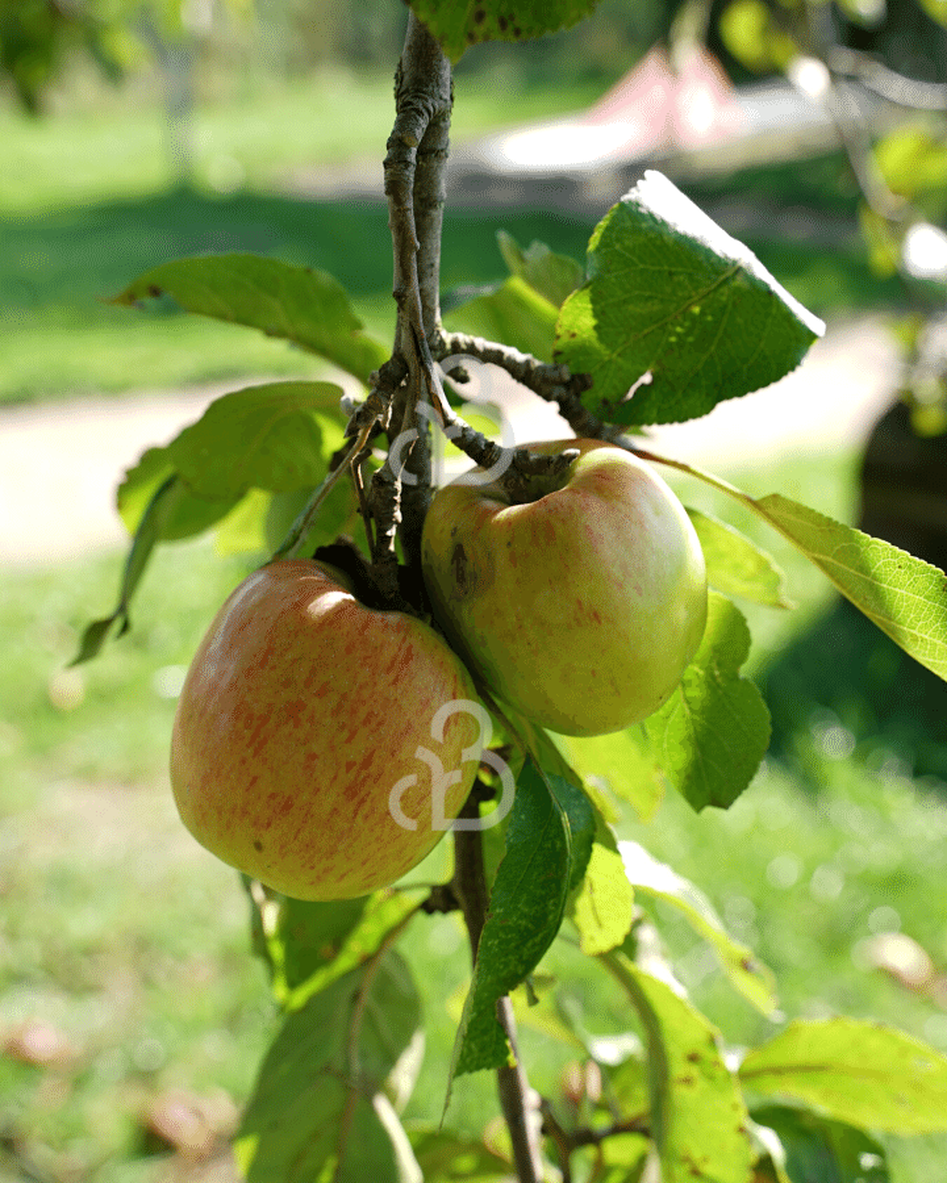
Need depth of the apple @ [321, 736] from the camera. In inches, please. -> 15.4 inches.
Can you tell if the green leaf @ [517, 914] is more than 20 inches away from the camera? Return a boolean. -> False
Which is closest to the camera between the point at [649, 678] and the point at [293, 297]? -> The point at [649, 678].
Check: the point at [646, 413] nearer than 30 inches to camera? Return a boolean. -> True
